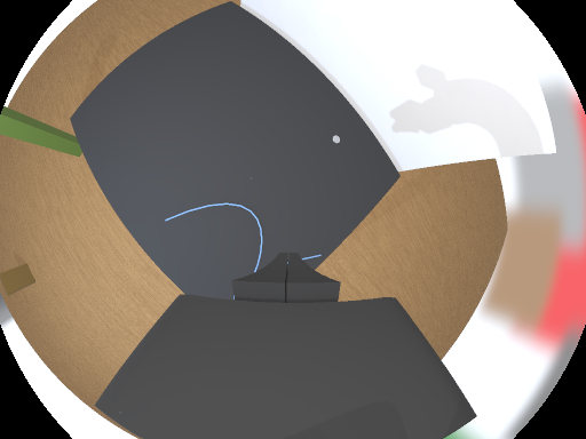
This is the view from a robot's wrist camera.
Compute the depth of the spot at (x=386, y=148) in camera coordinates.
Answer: 52.1 cm.
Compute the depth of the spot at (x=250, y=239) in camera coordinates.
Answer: 40.0 cm.
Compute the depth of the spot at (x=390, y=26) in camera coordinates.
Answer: 20.9 cm.
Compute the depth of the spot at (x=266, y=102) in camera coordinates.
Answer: 38.3 cm.
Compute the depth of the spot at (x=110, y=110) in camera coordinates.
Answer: 27.6 cm.
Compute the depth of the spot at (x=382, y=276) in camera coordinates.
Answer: 158.0 cm.
